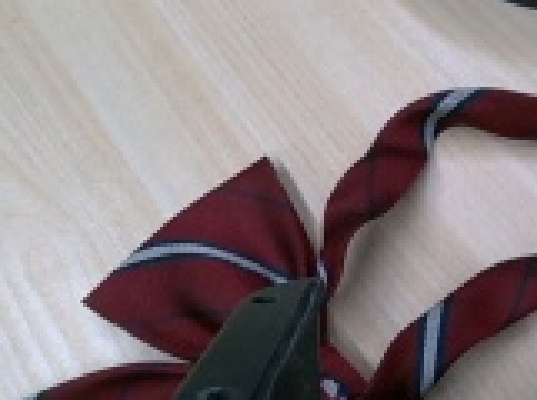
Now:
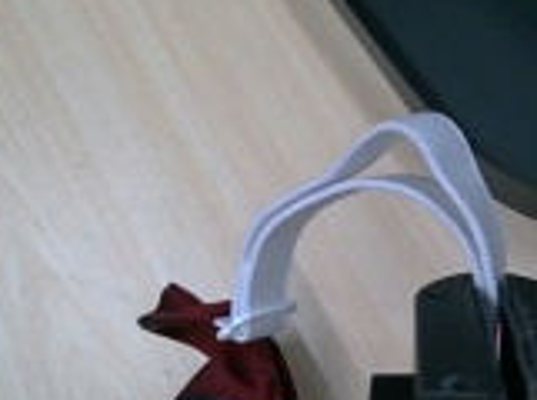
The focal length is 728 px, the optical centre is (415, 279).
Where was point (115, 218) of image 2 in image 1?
[52, 68]
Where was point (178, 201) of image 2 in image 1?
[123, 41]
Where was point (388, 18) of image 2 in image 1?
out of view
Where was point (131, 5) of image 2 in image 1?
out of view
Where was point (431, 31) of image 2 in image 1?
out of view
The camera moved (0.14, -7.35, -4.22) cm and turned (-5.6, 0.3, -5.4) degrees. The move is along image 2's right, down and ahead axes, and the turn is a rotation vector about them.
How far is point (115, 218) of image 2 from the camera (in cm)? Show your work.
In image 1: (52, 68)
Lens distortion: small
With the camera's turn undone = (52, 68) rotated by (5.6, -0.3, 5.4) degrees = (60, -48)
Disparity in y = -48 - 218 = -266 px
Pixels from centre = -48 - 279 = -327 px
Depth = (focal length · move down - pixels from centre · move ahead) / disparity = (728 · (-7.35) - (-327) · (-4.22)) / (-266) = (-5350.8 - 1379.94) / (-266) = -6730.74 / (-266) = 25.3 cm
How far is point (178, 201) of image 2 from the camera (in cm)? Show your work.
In image 1: (123, 41)
Lens distortion: small
With the camera's turn undone = (123, 41) rotated by (5.6, -0.3, 5.4) degrees = (135, -69)
Disparity in y = -69 - 201 = -270 px
Pixels from centre = -69 - 279 = -348 px
Depth = (focal length · move down - pixels from centre · move ahead) / disparity = (728 · (-7.35) - (-348) · (-4.22)) / (-270) = (-5350.8 - 1468.56) / (-270) = -6819.36 / (-270) = 25.3 cm
